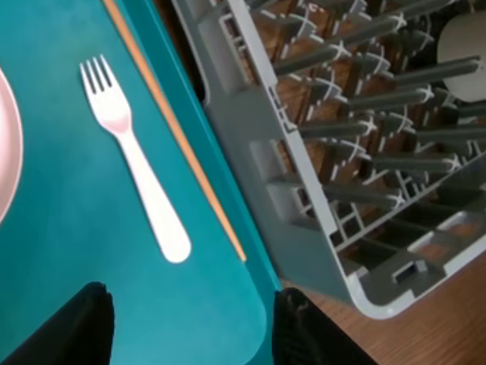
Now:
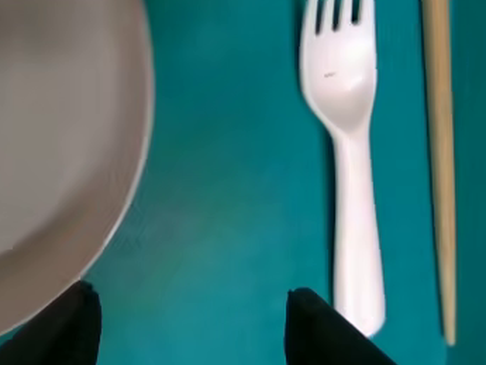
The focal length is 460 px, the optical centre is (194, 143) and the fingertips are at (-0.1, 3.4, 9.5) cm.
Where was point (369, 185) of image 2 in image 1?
[144, 158]
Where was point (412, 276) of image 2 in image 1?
[198, 217]
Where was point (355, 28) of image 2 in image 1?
[111, 88]
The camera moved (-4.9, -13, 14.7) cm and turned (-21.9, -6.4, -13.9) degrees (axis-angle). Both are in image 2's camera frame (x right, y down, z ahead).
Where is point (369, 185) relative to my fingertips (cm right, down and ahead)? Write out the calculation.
In image 1: (144, 158)
Lens distortion: small
Corrected for the turn = (144, 158) rotated by (21.9, 6.4, 13.9) degrees = (214, -30)
Disparity in y = -30 − 185 = -215 px
Pixels from centre = -30 − 143 = -173 px
Depth = (focal length × move down − pixels from centre × move ahead) ÷ disparity = (460 × (-13) − (-173) × 14.7) ÷ (-215) = (-5980 − (-2543.1)) ÷ (-215) = -3436.9 ÷ (-215) = 16.0 cm
Right of the camera = (x − centre x) × depth ÷ focal length = (369 − 194) × 16.0 ÷ 460 = 6.1 cm
Down from the camera = (y − centre y) × depth ÷ focal length = (185 − 143) × 16.0 ÷ 460 = 1.5 cm
Offset = (right, down, depth) − fingertips = (6.1, 1.5, 16.0) − (-0.1, 3.4, 9.5) = (6.2, -1.9, 6.5) cm
Between the fingers? no
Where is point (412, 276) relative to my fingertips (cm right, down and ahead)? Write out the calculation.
In image 1: (198, 217)
Lens distortion: small
Corrected for the turn = (198, 217) rotated by (21.9, 6.4, 13.9) degrees = (254, 46)
Disparity in y = 46 − 276 = -230 px
Pixels from centre = 46 − 143 = -97 px
Depth = (focal length × move down − pixels from centre × move ahead) ÷ disparity = (460 × (-13) − (-97) × 14.7) ÷ (-230) = (-5980 − (-1425.9)) ÷ (-230) = -4554.1 ÷ (-230) = 19.8 cm
Right of the camera = (x − centre x) × depth ÷ focal length = (412 − 194) × 19.8 ÷ 460 = 9.4 cm
Down from the camera = (y − centre y) × depth ÷ focal length = (276 − 143) × 19.8 ÷ 460 = 5.7 cm
Offset = (right, down, depth) − fingertips = (9.4, 5.7, 19.8) − (-0.1, 3.4, 9.5) = (9.5, 2.3, 10.3) cm
Between the fingers? no
